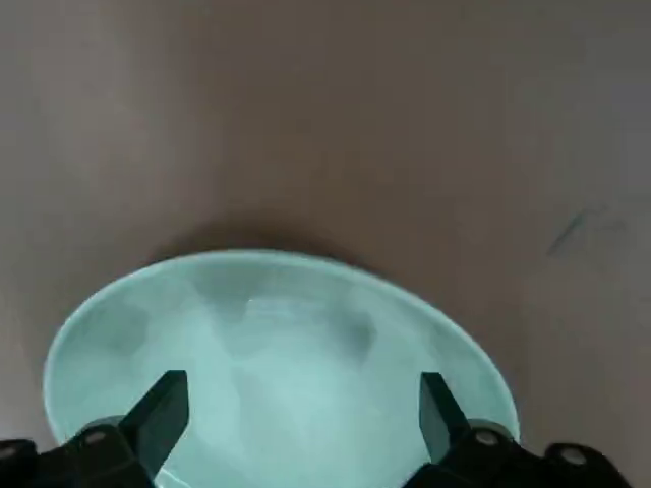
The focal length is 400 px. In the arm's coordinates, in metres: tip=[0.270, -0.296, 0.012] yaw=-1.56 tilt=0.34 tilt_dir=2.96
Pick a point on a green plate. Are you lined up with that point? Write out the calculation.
Green plate: pixel (296, 347)
Spot straight below the gripper: (311, 347)
Offset right in the picture ≈ -0.007 m
Offset up in the picture ≈ 0.000 m
Picture right, in the arm's axes = (cos(yaw), sin(yaw)) = (cos(-1.56), sin(-1.56)) = (0.011, -1.000)
Picture up, in the arm's axes = (-sin(yaw), cos(yaw)) = (1.000, 0.011)
Move = offset right × picture right + offset up × picture up = -0.007 × (0.011, -1.000) + 0.000 × (1.000, 0.011) = (0.000, 0.007) m
Goal = tip + move = (0.270, -0.296) + (0.000, 0.007) = (0.270, -0.289) m
Length of the move = √(0.000² + 0.007²) = 0.007 m
Lined up (within 0.02 m)? 0.007 < 0.02, so yes
